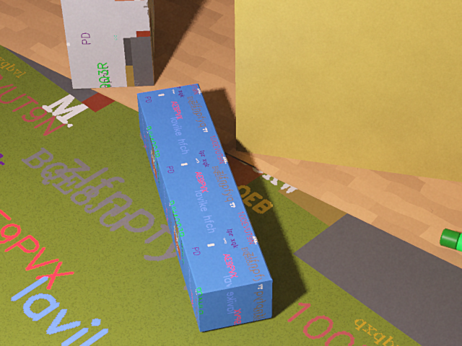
The image puts the box at pixel (203,210) at a depth of 66.7 centimetres.
The image puts the surface at (228,195) at a depth of 67.6 centimetres.
The image puts the surface at (33,269) at a depth of 68.2 centimetres.
The image puts the surface at (460,34) at a depth of 65.7 centimetres.
The image puts the surface at (365,83) at a depth of 69.7 centimetres.
The image puts the surface at (445,344) at a depth of 63.5 centimetres.
The distance between the camera and the surface at (148,52) comes out to 79.3 centimetres.
